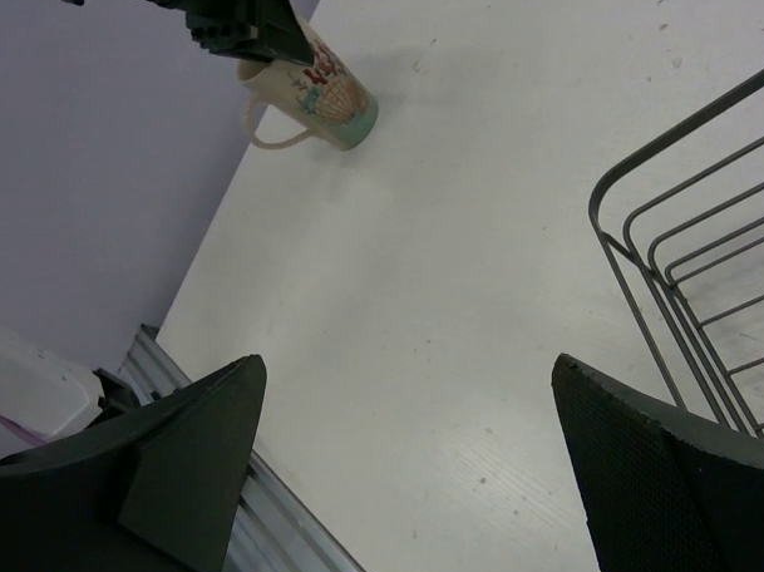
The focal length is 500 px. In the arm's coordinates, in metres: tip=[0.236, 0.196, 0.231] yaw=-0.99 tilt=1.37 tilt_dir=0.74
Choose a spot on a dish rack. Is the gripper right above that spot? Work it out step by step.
Dish rack: at (733, 245)
Spot straight below the gripper: (624, 442)
Gap right in the picture ≈ 0.086 m
Gap up in the picture ≈ 0.110 m
Picture right, in the arm's axes = (cos(yaw), sin(yaw)) = (cos(-0.99), sin(-0.99)) = (0.549, -0.836)
Picture up, in the arm's axes = (-sin(yaw), cos(yaw)) = (0.836, 0.549)
Move = gap right * picture right + gap up * picture up = 0.086 * (0.549, -0.836) + 0.110 * (0.836, 0.549) = (0.139, -0.012) m
New position = tip + move = (0.236, 0.196) + (0.139, -0.012) = (0.375, 0.184) m
Distance to move = sqrt(0.139^2 + (-0.012)^2) = 0.140 m
Lined up (within 0.02 m)? 0.140 >= 0.02, so no
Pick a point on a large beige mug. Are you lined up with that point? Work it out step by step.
Large beige mug: at (323, 97)
Spot straight below the gripper: (624, 442)
Gap right in the picture ≈ -0.219 m
Gap up in the picture ≈ 0.364 m
Picture right, in the arm's axes = (cos(yaw), sin(yaw)) = (cos(-0.99), sin(-0.99)) = (0.549, -0.836)
Picture up, in the arm's axes = (-sin(yaw), cos(yaw)) = (0.836, 0.549)
Move = gap right * picture right + gap up * picture up = -0.219 * (0.549, -0.836) + 0.364 * (0.836, 0.549) = (0.184, 0.383) m
New position = tip + move = (0.236, 0.196) + (0.184, 0.383) = (0.420, 0.579) m
Distance to move = sqrt(0.184^2 + 0.383^2) = 0.425 m
Lined up (within 0.02 m)? 0.425 >= 0.02, so no
